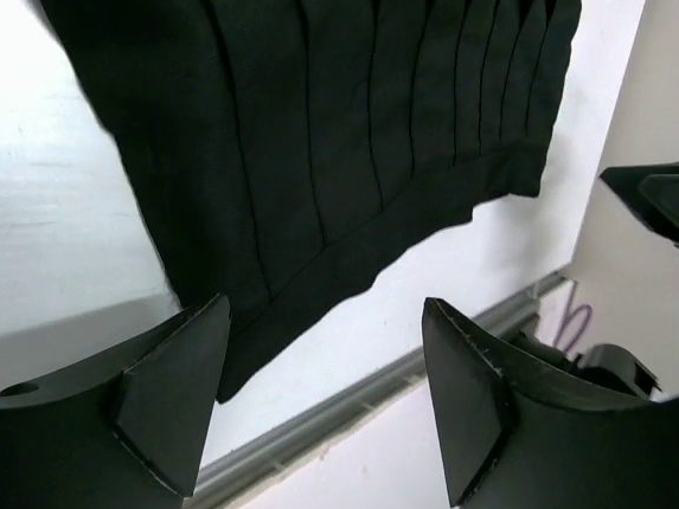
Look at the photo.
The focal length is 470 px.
Measured in 3D, the distance from the spot at pixel 301,276 to the spot at pixel 582,53 is 16 in.
The spot at pixel 274,259 is at a depth of 8 in.
Relative to the camera, the spot at pixel 229,239 sits at a depth of 7 in.
Measured from the camera, the spot at pixel 653,265 is 28 in away.
From where the picture was taken, the spot at pixel 262,102 is about 7 in away.
For the spot at pixel 301,276 versus the spot at pixel 217,361, the deeper object is the spot at pixel 301,276.
